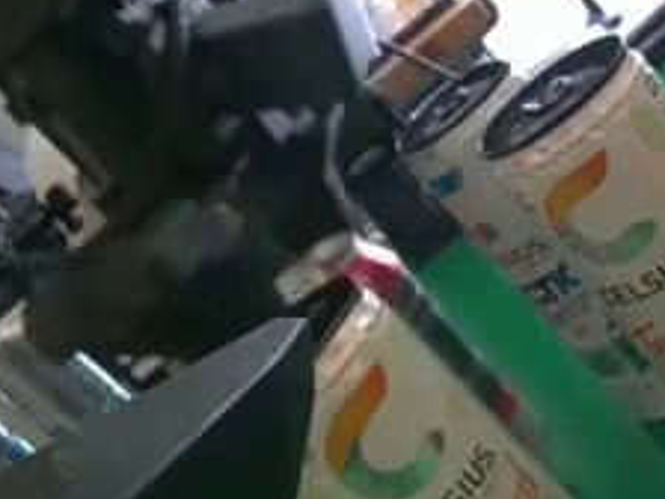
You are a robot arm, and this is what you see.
In terms of distance to the camera, which is greater: point column 589, row 111 or point column 654, row 19? -> point column 654, row 19
I need the actual distance from point column 396, row 464 to point column 123, row 84, not the on-screen one. Report lengths in centimetres. -> 15.6
Calculate the distance from point column 589, row 111 to point column 654, row 19. Report lengths in centimetres. -> 56.2
If you measured straight from point column 515, row 194 to point column 660, row 289 with a ruler, what would you get, in centimetres? -> 5.2
